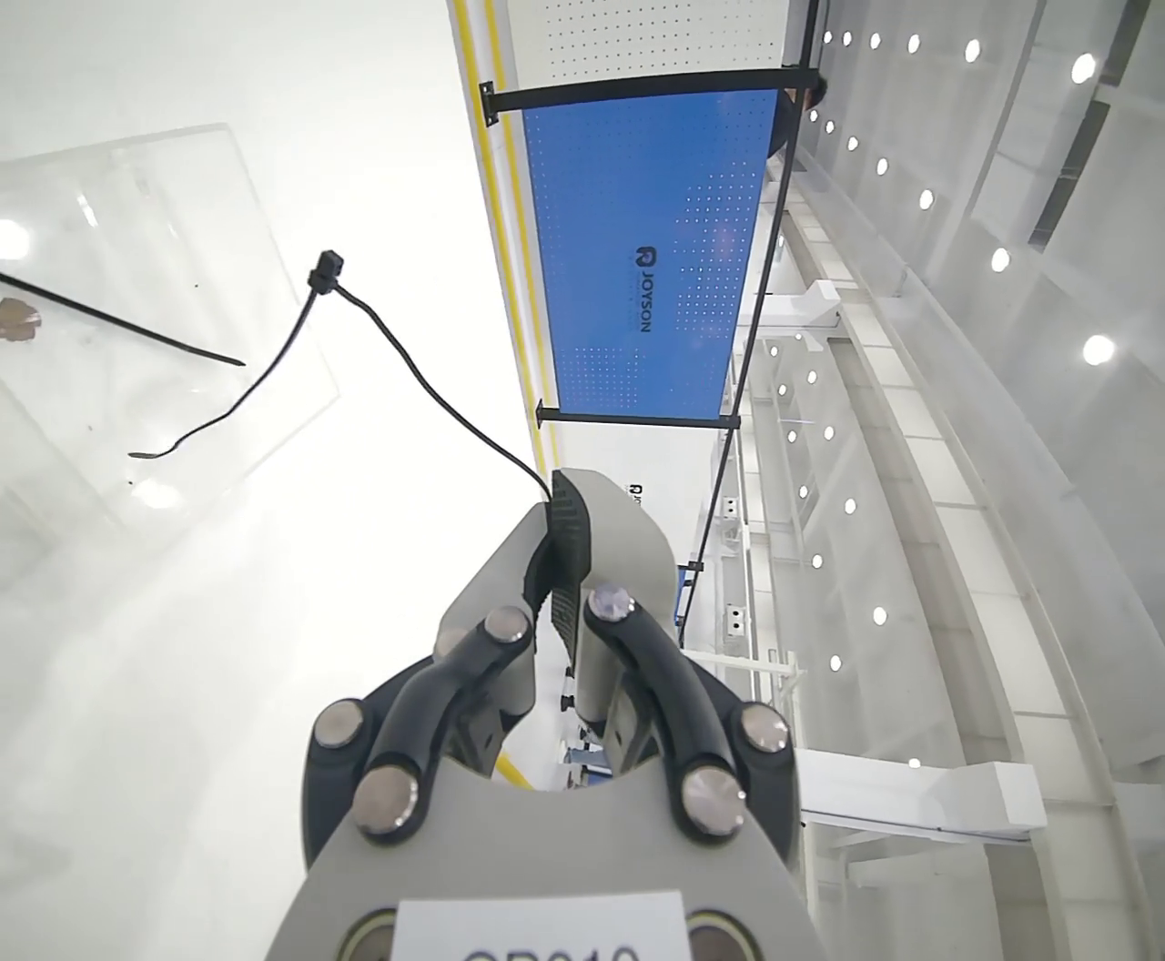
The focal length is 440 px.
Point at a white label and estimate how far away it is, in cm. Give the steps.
Position in the image: (612, 925)
Edge pixels: (395, 926), (685, 926)
Size in pixels = 685 - 395 = 290 px
Physical size ≈ 3.2 cm
Depth = focal length × physical size / size in pixels = 440 × 3.2 / 290 = 4.9 cm
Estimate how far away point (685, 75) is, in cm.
133.5
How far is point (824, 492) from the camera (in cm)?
512.4
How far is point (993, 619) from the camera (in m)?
3.53
